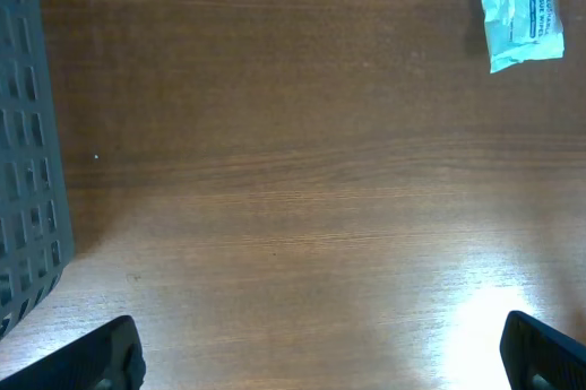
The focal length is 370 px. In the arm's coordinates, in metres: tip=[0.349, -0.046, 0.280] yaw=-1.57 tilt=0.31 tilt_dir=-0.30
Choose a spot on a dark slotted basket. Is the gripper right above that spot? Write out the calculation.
Dark slotted basket: at (14, 204)
Where the gripper would land: (297, 192)
Offset right in the image ≈ -0.216 m
Offset up in the image ≈ 0.004 m
Image right, in the arm's axes = (cos(yaw), sin(yaw)) = (cos(-1.57), sin(-1.57)) = (0.001, -1.000)
Image up, in the arm's axes = (-sin(yaw), cos(yaw)) = (1.000, 0.001)
Move = offset right × image right + offset up × image up = -0.216 × (0.001, -1.000) + 0.004 × (1.000, 0.001) = (0.004, 0.216) m
Goal = tip + move = (0.349, -0.046) + (0.004, 0.216) = (0.353, 0.170) m
Distance to move = √(0.004² + 0.216²) = 0.216 m
Lined up (within 0.02 m)? 0.216 ≥ 0.02, so no
